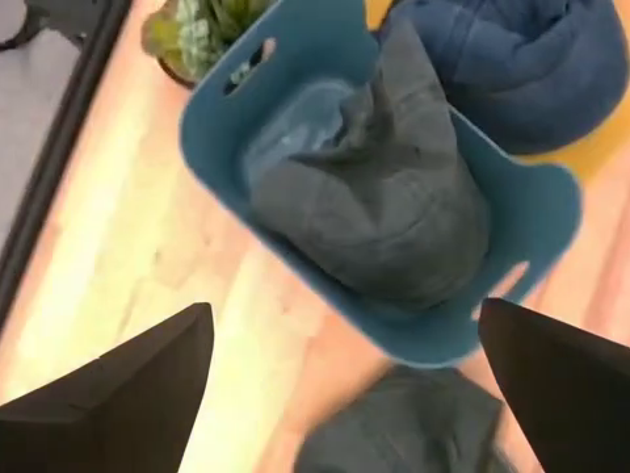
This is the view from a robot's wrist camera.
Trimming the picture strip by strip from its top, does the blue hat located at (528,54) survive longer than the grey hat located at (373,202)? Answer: no
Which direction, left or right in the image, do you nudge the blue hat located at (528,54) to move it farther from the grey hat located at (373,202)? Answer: right
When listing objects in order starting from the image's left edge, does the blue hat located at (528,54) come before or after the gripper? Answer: after
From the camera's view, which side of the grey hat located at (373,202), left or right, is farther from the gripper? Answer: right
